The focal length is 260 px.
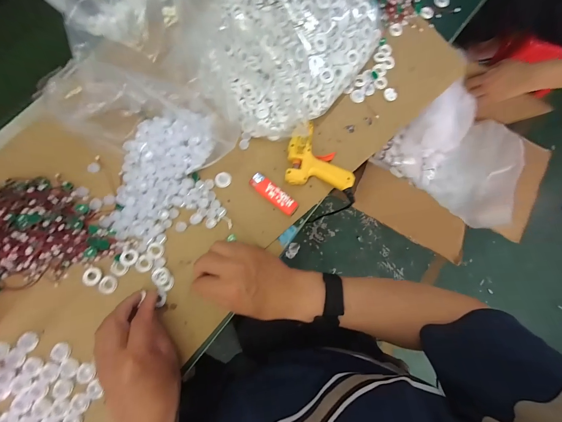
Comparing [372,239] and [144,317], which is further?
[372,239]

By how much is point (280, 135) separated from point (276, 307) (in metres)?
0.26

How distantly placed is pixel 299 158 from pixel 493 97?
64.8 centimetres

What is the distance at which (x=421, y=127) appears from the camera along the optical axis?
736 millimetres

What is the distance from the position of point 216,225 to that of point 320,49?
316 mm

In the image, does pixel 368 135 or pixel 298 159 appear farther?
pixel 368 135

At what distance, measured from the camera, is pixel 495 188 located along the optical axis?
780mm

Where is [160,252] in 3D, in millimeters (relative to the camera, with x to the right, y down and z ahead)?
(-176, 61, 380)

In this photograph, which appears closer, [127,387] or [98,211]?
[127,387]

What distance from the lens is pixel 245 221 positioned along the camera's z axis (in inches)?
15.49

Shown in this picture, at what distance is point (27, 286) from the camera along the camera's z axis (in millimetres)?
354

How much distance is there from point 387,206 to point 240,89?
19.54 inches

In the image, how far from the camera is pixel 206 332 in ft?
1.23

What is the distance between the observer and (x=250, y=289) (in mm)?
322

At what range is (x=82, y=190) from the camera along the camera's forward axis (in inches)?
14.90

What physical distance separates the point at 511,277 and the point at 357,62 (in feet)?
4.32

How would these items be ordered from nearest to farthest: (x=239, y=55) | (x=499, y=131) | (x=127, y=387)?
(x=127, y=387)
(x=239, y=55)
(x=499, y=131)

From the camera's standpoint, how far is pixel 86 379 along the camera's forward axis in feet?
1.14

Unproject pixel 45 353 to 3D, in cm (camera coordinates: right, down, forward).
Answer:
(-31.7, 19.1, 34.9)

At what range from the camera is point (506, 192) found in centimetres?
77.7

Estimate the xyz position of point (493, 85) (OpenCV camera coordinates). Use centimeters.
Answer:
(55.4, -32.8, 67.8)

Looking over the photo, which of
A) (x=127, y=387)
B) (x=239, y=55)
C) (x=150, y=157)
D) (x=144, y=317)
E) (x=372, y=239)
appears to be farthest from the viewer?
(x=372, y=239)

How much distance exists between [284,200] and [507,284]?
1325mm
